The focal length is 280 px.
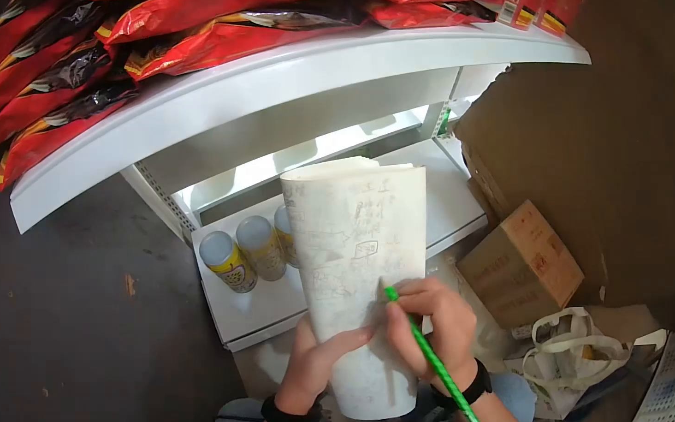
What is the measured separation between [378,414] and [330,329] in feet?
0.53

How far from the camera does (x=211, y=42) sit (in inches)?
6.08

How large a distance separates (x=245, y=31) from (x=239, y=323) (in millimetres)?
636

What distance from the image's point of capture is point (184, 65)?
0.514 feet

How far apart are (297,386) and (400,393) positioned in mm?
125

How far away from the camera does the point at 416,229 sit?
0.22 m

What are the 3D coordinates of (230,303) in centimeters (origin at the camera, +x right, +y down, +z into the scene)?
(-26.7, 23.2, 64.7)

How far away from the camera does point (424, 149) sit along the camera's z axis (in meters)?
0.92

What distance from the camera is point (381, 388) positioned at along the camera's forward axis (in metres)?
0.26

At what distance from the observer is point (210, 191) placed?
836mm

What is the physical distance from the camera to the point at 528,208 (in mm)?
611

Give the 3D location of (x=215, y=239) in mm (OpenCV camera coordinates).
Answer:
(-244, 57, 531)

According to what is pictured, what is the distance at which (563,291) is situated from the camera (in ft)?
1.67

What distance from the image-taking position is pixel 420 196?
0.21 metres

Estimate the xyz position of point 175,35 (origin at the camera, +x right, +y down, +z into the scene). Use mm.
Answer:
(-129, -141, 167)
